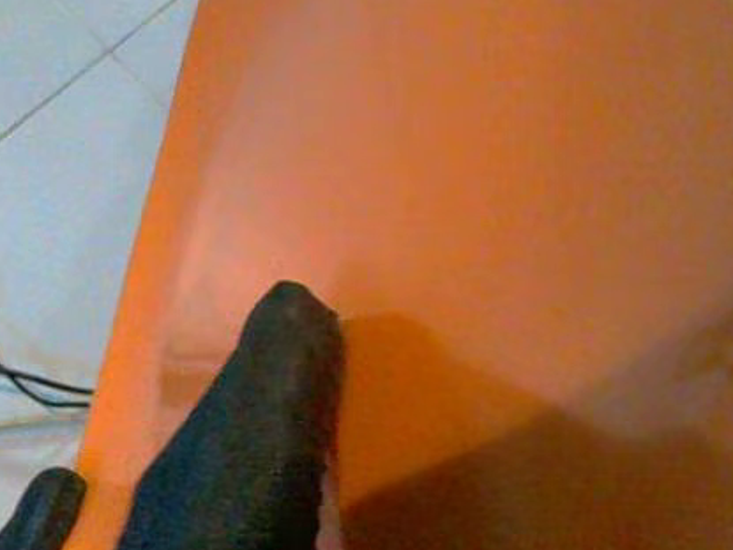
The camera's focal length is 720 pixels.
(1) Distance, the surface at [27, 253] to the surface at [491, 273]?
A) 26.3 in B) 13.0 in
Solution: A) 26.3 in
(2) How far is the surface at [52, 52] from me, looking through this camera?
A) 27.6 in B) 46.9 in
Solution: A) 27.6 in
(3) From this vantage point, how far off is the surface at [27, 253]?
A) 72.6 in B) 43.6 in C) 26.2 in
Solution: C) 26.2 in
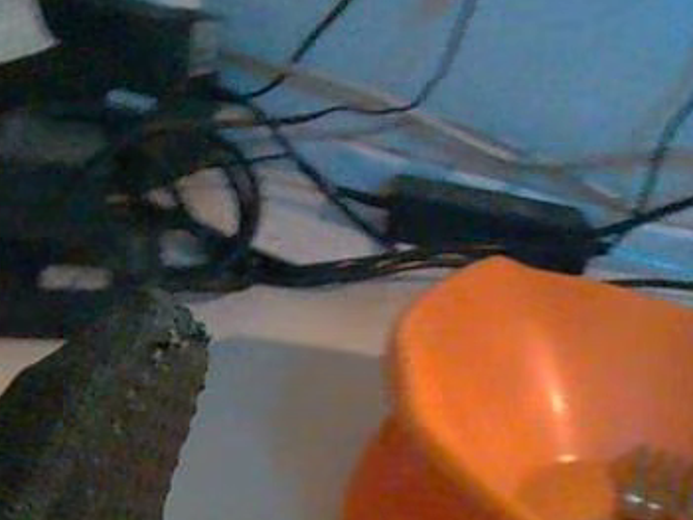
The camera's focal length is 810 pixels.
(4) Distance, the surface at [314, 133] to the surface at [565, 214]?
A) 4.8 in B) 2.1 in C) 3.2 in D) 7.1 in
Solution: D) 7.1 in
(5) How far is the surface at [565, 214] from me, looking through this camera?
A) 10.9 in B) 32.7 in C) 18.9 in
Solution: C) 18.9 in
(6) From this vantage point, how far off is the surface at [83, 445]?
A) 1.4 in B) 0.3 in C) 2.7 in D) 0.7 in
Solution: C) 2.7 in
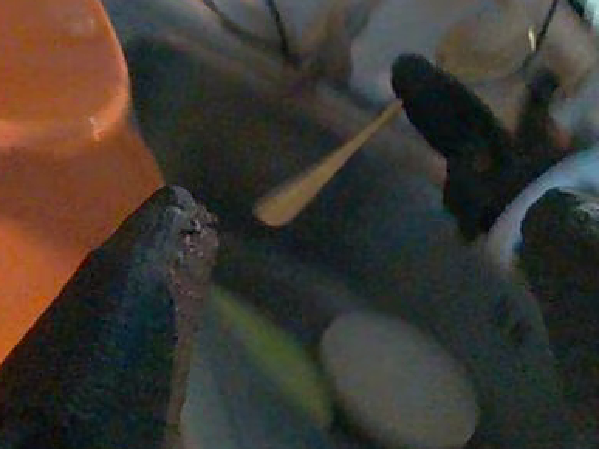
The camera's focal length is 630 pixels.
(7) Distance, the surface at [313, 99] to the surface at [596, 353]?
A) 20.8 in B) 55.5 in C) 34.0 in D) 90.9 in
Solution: A) 20.8 in
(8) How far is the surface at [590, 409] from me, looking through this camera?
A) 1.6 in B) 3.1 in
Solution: B) 3.1 in
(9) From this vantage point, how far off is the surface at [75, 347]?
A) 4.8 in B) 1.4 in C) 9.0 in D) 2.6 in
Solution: D) 2.6 in
